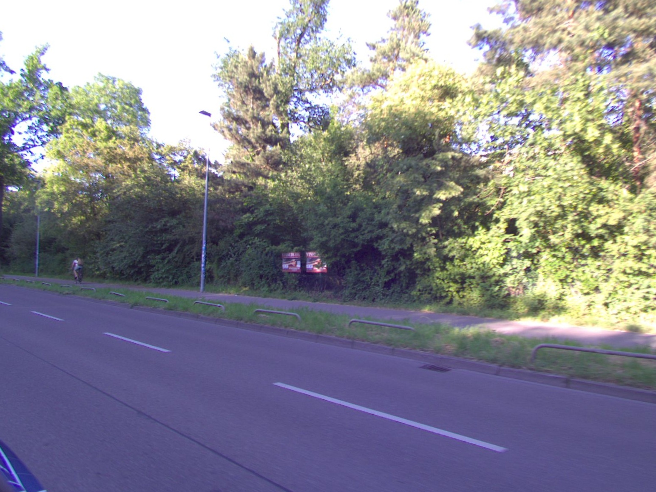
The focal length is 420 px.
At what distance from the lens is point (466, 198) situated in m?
12.2

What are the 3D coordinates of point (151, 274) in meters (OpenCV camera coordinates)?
(-10.60, 1.67, 25.73)

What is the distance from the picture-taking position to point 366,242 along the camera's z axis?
588 inches

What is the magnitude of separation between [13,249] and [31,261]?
6.56ft

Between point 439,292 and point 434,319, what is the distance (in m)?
2.00

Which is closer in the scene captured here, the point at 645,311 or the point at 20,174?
the point at 645,311

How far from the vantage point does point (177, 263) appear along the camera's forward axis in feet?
76.6

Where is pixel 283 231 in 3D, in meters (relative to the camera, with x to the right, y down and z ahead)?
(-2.25, -0.73, 21.71)

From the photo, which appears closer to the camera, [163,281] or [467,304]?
[467,304]

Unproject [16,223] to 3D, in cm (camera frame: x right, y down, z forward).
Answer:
(-3843, -276, 5342)

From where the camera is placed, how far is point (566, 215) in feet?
35.8

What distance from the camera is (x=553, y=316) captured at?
11.0 metres

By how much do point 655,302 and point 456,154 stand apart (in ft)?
19.7

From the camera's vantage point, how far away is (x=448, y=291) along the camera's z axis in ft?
43.9

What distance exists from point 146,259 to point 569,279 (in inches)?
806

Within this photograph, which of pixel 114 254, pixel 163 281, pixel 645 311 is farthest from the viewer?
pixel 114 254

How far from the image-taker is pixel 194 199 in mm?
24023

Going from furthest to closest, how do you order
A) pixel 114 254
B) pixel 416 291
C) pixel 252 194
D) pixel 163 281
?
pixel 114 254 > pixel 163 281 > pixel 252 194 > pixel 416 291

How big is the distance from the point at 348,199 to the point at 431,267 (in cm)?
627

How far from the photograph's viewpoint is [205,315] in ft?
41.5

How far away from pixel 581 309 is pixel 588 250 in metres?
1.52

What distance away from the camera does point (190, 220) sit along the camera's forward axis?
26000 millimetres

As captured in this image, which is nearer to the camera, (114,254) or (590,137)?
(590,137)
